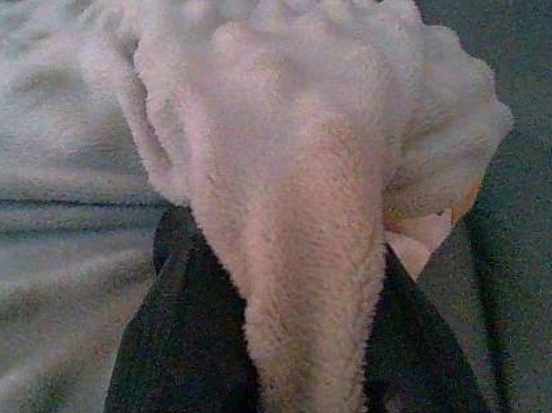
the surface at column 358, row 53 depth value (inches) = 4
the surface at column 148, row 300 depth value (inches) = 3
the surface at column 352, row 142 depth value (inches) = 3
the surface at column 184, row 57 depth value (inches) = 4
